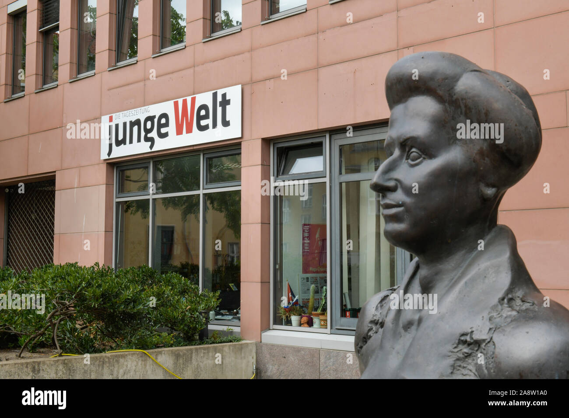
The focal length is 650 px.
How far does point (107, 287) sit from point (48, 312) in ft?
2.28

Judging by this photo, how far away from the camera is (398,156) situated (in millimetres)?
2459

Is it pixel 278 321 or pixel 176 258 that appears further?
pixel 176 258

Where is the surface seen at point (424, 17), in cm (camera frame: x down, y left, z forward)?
(-236, -172, 802)

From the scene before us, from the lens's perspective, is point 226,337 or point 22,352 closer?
point 22,352

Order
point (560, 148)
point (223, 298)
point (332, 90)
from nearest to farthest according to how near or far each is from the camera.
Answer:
point (560, 148)
point (332, 90)
point (223, 298)

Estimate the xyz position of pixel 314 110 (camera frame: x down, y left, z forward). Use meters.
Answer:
(-1.37, -0.41, 9.09)

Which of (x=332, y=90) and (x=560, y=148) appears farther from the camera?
(x=332, y=90)

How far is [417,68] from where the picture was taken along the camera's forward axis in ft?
7.92

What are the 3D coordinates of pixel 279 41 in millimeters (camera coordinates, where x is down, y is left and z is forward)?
(-2465, 74, 9602)

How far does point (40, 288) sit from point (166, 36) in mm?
6128

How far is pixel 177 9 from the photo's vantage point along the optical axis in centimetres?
1173

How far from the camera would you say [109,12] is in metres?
12.8

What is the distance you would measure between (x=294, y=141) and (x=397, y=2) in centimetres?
247

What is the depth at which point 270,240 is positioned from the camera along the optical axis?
32.5 feet

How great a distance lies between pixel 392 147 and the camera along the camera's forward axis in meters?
2.50

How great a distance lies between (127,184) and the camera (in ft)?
40.9

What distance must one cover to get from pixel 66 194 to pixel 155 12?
4158 millimetres

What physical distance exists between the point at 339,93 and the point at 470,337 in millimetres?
6937

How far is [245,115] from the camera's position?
995cm

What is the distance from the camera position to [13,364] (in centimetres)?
646

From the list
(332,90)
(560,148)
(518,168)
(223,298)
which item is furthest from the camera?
(223,298)

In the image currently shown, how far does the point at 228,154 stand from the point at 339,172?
2.15 m
